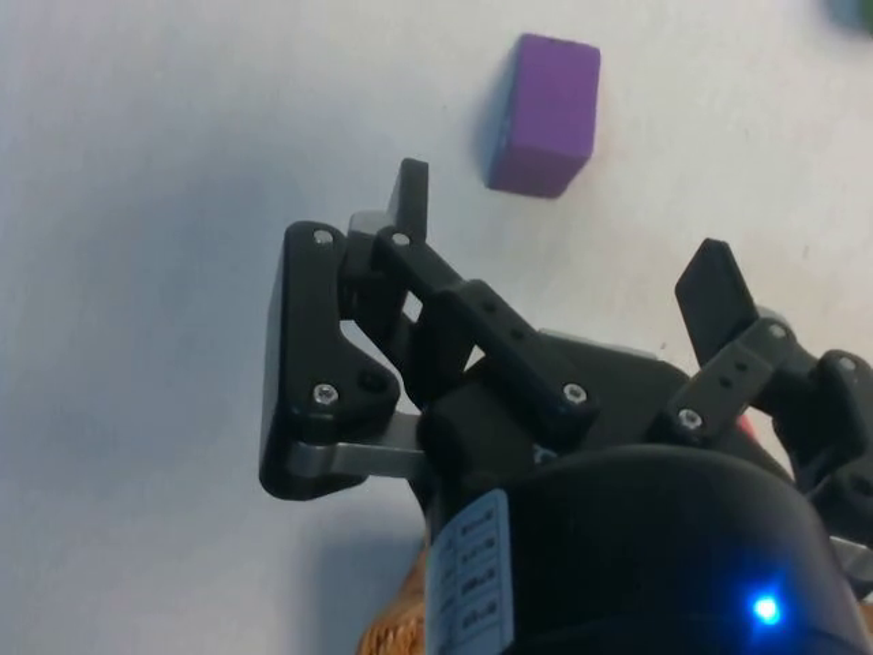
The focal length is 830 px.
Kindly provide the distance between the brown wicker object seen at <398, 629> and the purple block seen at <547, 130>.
Somewhere around 8.7 inches.
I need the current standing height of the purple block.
Its top is 1.3 inches up.
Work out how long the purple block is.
close to 2.3 inches
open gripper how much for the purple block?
My estimate is 1.2 inches.
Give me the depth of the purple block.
Roughly 11.3 inches from the viewpoint.
